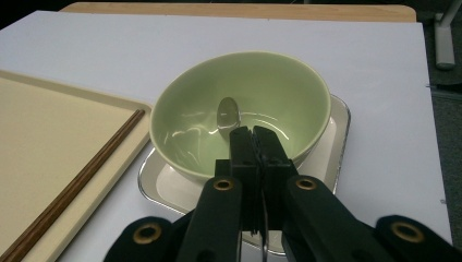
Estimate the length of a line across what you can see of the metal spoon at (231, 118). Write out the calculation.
Actual size ≈ 1.9 cm
Edge pixels: (217, 118), (239, 118)
Size in pixels = 239 - 217 = 22 px
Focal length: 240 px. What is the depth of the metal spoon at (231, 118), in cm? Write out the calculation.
Distance from the camera = focal length * actual size / size in pixels = 240 * 1.9 / 22 = 20.7 cm
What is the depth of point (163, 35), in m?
0.391
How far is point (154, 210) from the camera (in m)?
0.195
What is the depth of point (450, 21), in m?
1.273
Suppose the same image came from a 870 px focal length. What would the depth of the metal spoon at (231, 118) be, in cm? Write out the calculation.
Distance from the camera = focal length * actual size / size in pixels = 870 * 1.9 / 22 = 75.1 cm
